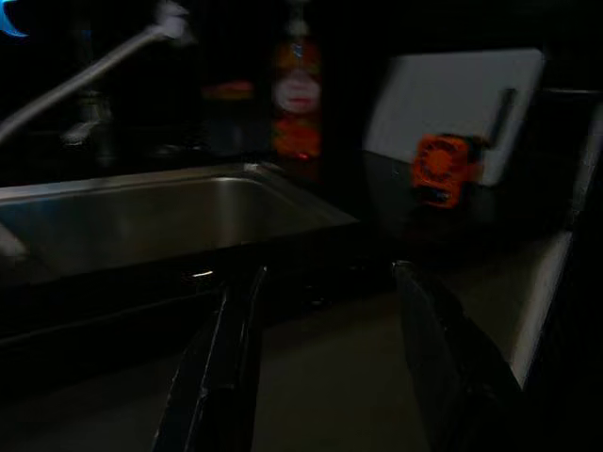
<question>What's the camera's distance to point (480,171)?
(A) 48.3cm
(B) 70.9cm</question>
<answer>(A) 48.3cm</answer>
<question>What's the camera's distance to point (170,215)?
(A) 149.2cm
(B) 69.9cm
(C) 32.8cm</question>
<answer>(B) 69.9cm</answer>
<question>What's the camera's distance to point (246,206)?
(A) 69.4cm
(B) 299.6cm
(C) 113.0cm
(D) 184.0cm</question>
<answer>(A) 69.4cm</answer>
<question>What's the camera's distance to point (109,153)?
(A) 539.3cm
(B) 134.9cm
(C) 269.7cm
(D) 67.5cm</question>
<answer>(D) 67.5cm</answer>
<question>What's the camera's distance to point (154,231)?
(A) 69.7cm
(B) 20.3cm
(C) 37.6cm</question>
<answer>(A) 69.7cm</answer>
